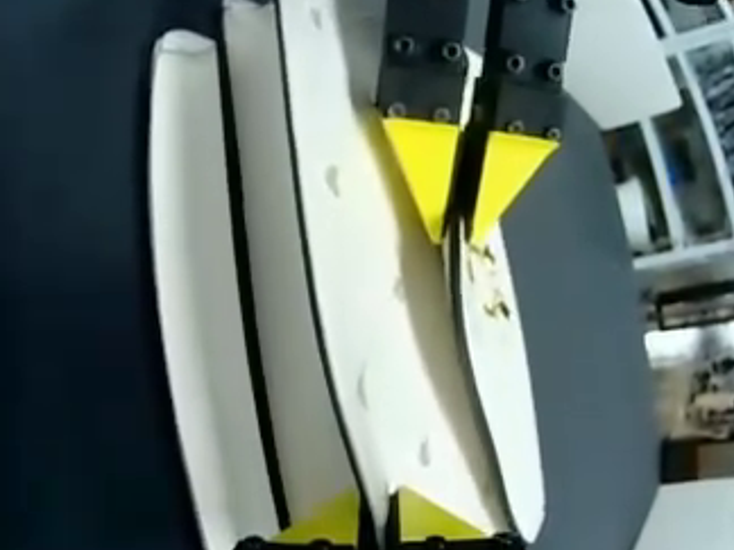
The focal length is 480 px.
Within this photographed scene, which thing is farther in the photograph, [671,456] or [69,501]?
[671,456]

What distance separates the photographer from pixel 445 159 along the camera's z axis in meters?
0.136

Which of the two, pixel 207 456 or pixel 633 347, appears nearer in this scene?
pixel 207 456

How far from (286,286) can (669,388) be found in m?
4.042

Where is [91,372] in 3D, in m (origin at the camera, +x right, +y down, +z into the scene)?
(-0.073, 0.024, 0.111)

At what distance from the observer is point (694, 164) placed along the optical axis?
2.162m

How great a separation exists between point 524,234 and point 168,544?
11.83 inches

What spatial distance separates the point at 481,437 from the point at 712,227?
8.730ft

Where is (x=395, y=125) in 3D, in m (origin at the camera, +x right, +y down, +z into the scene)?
(0.008, -0.042, 0.130)

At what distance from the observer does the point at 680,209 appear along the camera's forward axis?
7.284 ft

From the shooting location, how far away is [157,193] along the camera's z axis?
13.4 centimetres

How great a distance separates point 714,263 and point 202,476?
2656 mm

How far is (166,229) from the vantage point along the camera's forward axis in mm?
134

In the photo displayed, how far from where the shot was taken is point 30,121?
10.8 cm

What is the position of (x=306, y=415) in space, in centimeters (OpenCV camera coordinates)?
(-1.6, 3.7, 12.1)

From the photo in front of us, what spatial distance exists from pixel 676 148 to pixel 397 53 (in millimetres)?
2812

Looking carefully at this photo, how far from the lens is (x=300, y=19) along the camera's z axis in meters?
0.119

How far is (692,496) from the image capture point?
539 mm

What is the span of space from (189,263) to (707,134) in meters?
2.769

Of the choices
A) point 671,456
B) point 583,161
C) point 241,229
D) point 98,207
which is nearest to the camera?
point 98,207

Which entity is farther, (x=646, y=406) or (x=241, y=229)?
(x=646, y=406)

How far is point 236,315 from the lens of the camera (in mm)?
142

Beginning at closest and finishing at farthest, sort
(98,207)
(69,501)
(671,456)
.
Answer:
(69,501), (98,207), (671,456)
